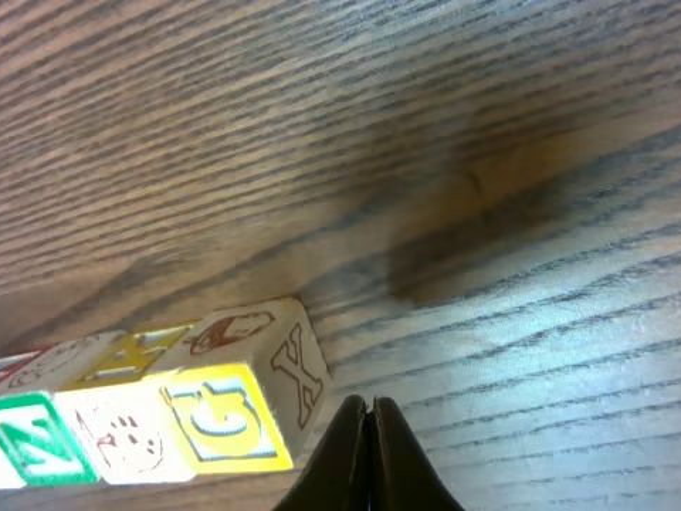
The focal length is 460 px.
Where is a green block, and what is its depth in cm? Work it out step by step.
Position in the image: (20, 418)
Edge pixels: (6, 396), (65, 485)
Size in the image = sqrt((65 - 6)**2 + (485 - 396)**2) = 107 px
Actual size ~ 2.9 cm
Distance from the camera = focal length * actual size / size in the image = 460 * 2.9 / 107 = 12.5 cm
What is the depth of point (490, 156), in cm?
9.9
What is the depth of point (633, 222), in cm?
9.7
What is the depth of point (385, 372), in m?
0.126
